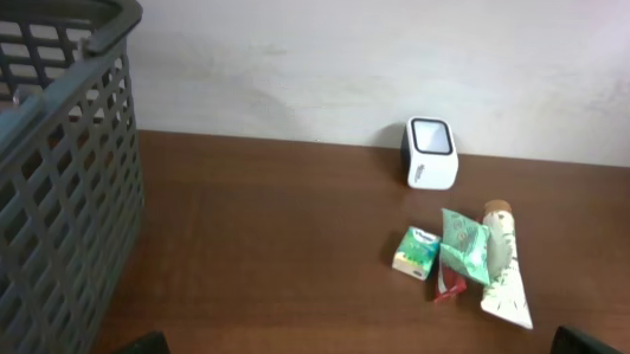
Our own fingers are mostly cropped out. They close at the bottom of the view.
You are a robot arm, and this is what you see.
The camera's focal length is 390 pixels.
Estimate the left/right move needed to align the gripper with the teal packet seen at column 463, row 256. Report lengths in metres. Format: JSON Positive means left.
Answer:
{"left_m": -0.132}
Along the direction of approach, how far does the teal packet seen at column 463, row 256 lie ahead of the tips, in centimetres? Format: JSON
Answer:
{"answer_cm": 36.0}
